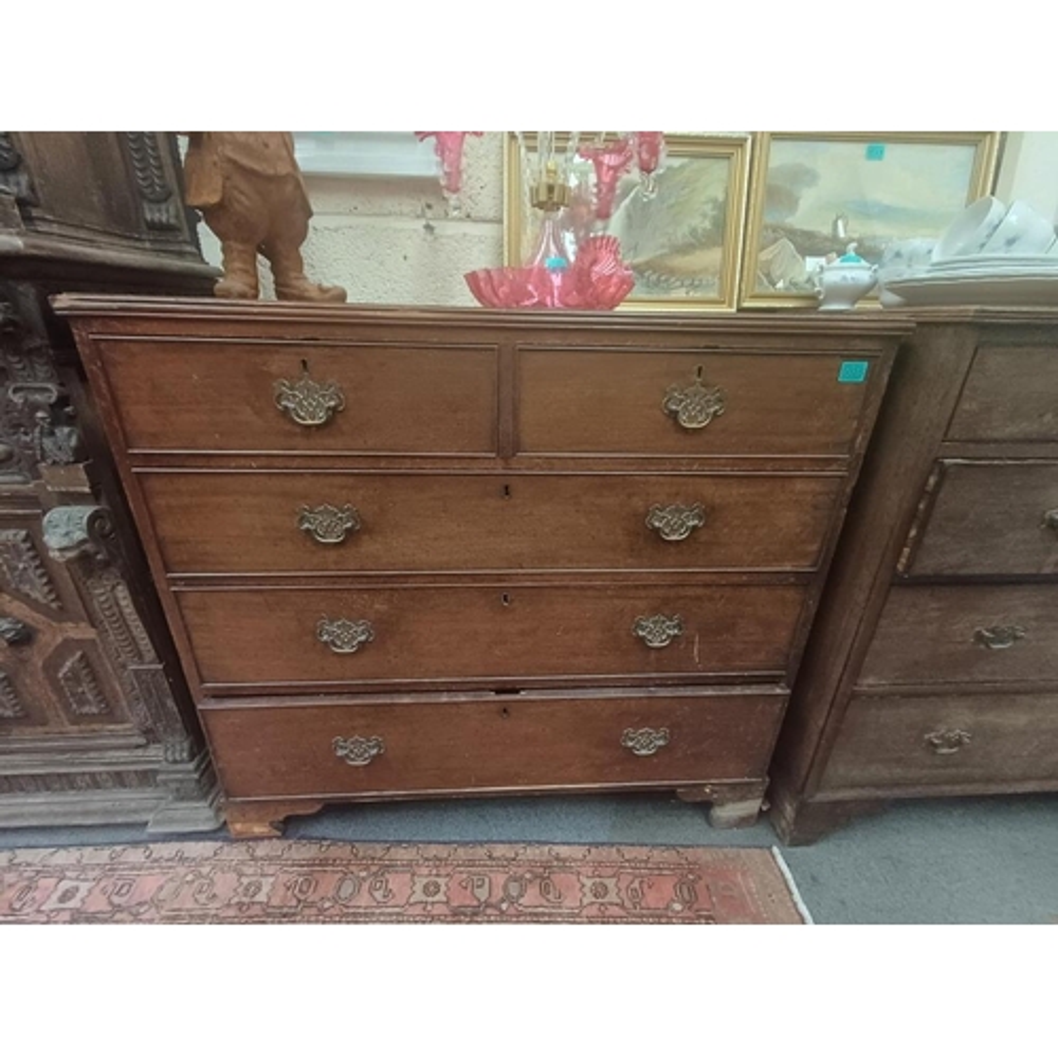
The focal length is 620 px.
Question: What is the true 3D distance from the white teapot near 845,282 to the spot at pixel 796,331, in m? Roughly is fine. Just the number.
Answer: 0.27

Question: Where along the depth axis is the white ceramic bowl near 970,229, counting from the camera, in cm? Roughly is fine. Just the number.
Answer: 82

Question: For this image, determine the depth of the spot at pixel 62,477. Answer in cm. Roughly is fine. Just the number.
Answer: 80

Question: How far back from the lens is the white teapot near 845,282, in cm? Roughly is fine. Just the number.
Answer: 92

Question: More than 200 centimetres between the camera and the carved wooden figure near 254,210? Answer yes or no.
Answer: No

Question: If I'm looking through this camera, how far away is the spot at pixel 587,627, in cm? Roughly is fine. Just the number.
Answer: 89

